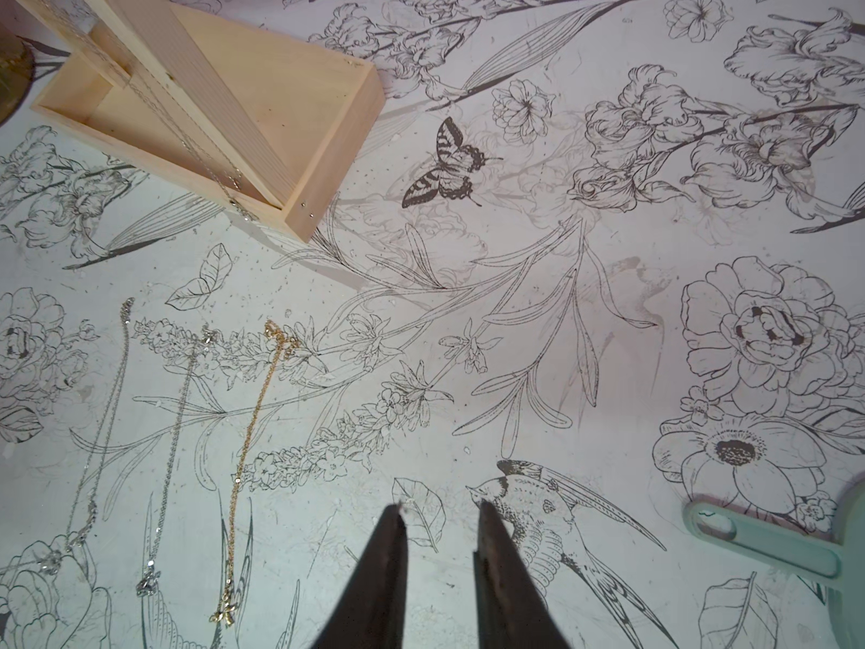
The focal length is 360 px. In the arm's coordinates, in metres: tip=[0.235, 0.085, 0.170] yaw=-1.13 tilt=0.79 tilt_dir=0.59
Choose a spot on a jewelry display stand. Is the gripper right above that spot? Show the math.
Jewelry display stand: pixel (235, 109)
Spot straight below the gripper: (472, 476)
Gap right in the picture ≈ -0.132 m
Gap up in the picture ≈ 0.197 m
Picture right, in the arm's axes = (cos(yaw), sin(yaw)) = (cos(-1.13), sin(-1.13)) = (0.427, -0.904)
Picture up, in the arm's axes = (-sin(yaw), cos(yaw)) = (0.904, 0.427)
Move = gap right × picture right + gap up × picture up = -0.132 × (0.427, -0.904) + 0.197 × (0.904, 0.427) = (0.122, 0.203) m
Target = tip + move = (0.235, 0.085) + (0.122, 0.203) = (0.357, 0.288) m
Distance to move = √(0.122² + 0.203²) = 0.237 m
Lined up (within 0.02 m)? 0.237 ≥ 0.02, so no
